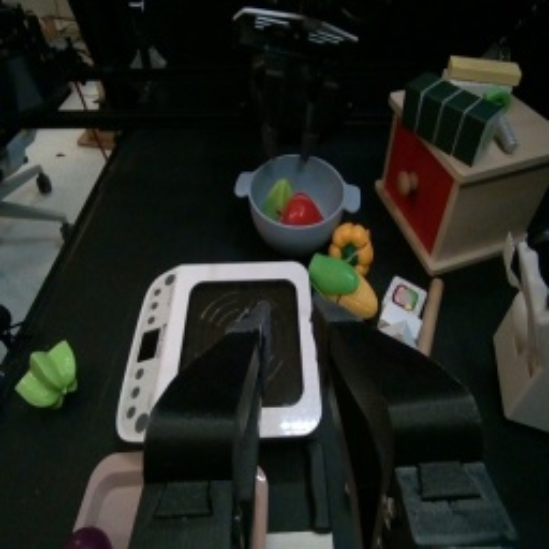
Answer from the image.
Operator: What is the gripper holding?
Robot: Nothing that can be seen
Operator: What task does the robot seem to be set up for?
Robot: It seems to be set up for picking up and moving toy food and kitchen items on a table.
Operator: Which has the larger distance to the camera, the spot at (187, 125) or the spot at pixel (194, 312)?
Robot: The spot at (187, 125)
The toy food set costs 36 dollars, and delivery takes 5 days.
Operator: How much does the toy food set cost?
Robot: The toy food set costs 36 dollars.
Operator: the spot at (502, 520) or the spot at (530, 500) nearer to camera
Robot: The spot at (502, 520)
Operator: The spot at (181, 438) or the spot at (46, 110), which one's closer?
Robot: The spot at (181, 438)
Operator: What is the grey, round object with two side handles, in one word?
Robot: Bowl
